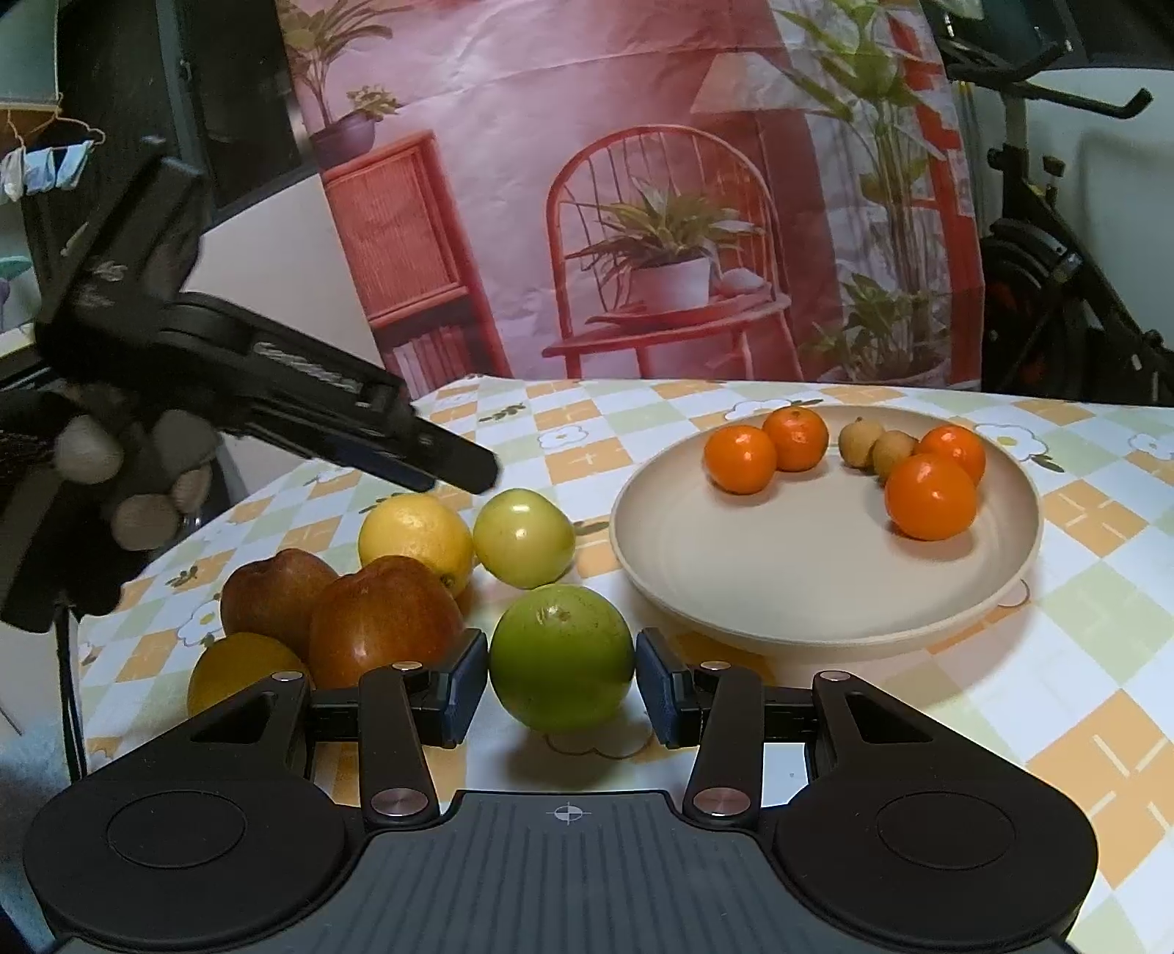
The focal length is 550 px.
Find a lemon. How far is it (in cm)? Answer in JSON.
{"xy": [415, 536], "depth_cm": 23.9}
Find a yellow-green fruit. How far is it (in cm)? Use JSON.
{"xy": [525, 540], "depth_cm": 24.0}
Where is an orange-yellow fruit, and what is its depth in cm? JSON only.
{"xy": [235, 668], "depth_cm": 17.2}
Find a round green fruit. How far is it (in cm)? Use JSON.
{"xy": [562, 665], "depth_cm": 12.6}
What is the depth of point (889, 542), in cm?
20.7
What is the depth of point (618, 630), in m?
0.13
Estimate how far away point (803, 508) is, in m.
0.25
